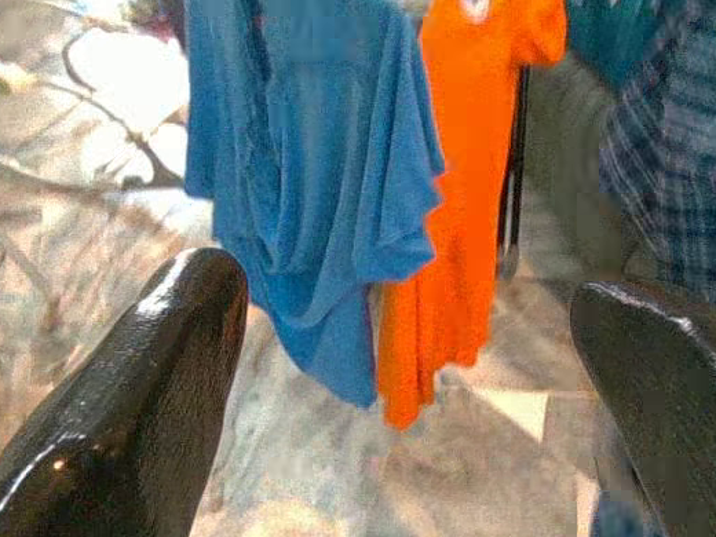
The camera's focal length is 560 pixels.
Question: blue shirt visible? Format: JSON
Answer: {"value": true}

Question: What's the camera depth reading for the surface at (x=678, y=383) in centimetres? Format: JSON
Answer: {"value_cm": 7.2}

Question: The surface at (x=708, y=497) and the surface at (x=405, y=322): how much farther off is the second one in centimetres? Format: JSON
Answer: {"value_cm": 56.7}

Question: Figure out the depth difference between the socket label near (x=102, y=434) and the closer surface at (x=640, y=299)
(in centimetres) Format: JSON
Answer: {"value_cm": null}

